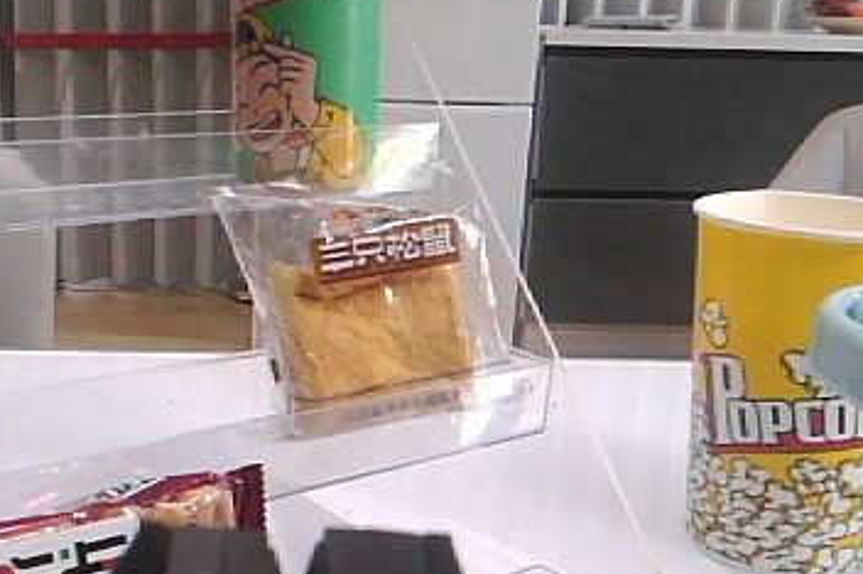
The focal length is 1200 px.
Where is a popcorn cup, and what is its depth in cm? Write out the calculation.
Position in the image: (775, 479)
Endpoints: (789, 572), (831, 194)
Span in pixels = sqrt((831 - 789)**2 + (572 - 194)**2) = 380 px
True span ~ 19.6 cm
Distance from the camera = focal length * true span / span in pixels = 1200 * 19.6 / 380 = 61.9 cm
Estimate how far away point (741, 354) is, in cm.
58.8
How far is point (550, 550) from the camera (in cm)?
63.2
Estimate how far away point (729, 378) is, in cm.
59.5
